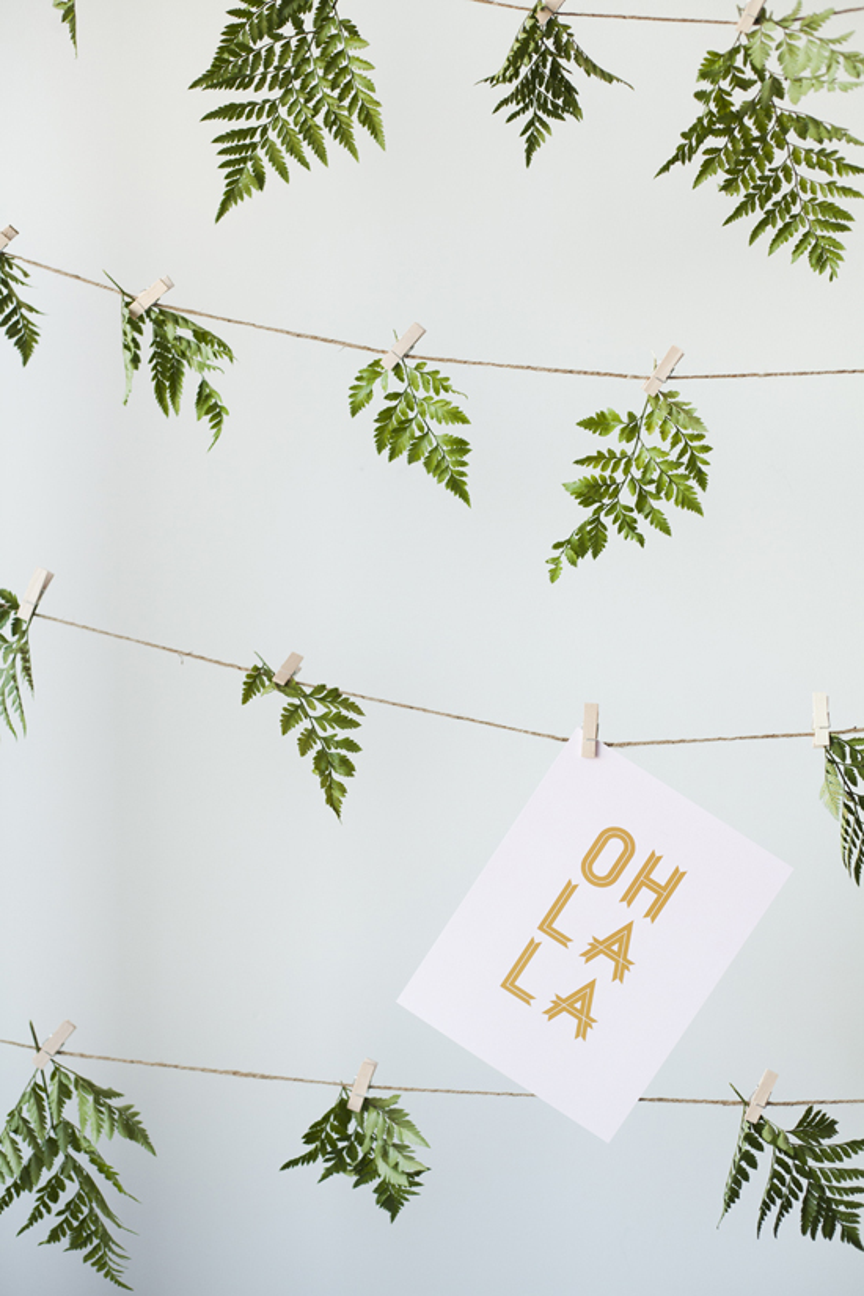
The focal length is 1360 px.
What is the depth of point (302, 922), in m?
1.29
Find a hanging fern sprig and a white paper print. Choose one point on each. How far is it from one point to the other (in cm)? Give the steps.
Hanging fern sprig: at (637, 476), depth ≈ 110.5 cm
White paper print: at (594, 935), depth ≈ 105.4 cm
Gap in the image plane ≈ 36.5 cm
Depth gap = 110.5 − 105.4 = 5.1 cm
Straight-line distance = √(gap in the image plane² + depth gap²) = √(36.5² + 5.1²) = 36.9 cm
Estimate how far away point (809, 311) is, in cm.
125.1
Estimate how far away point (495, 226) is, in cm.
125.7
